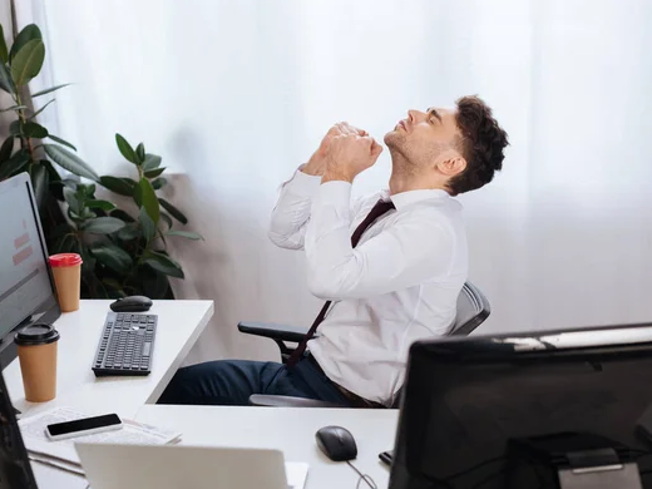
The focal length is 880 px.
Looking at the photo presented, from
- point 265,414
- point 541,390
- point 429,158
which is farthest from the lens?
point 429,158

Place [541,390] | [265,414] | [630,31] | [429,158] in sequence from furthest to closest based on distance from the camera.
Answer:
[630,31] → [429,158] → [265,414] → [541,390]

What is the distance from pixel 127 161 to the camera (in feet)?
10.5

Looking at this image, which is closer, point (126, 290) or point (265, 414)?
point (265, 414)

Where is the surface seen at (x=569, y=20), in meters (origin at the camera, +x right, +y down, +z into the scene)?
(0.81, -0.74, 2.92)

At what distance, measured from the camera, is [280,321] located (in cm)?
331

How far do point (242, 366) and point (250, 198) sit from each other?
0.97 m

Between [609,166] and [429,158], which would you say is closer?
[429,158]

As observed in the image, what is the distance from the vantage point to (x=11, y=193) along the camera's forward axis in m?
2.05

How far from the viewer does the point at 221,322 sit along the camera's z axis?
11.0 ft

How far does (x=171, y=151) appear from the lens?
3170 mm

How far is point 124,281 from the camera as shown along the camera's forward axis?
3094 millimetres

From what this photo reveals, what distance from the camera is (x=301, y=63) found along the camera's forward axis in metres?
3.03

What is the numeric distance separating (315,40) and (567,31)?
0.84 m

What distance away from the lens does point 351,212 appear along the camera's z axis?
247 cm

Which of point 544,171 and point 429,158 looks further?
point 544,171

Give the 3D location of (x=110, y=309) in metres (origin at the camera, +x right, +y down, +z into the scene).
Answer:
(-0.58, 0.17, 2.37)

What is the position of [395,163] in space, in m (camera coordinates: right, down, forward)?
(0.18, -0.20, 2.22)

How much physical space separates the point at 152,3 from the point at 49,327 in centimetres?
160

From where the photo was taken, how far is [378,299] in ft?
6.97

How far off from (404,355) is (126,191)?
1.44 meters

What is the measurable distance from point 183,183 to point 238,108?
350 millimetres

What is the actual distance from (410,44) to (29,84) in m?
1.35
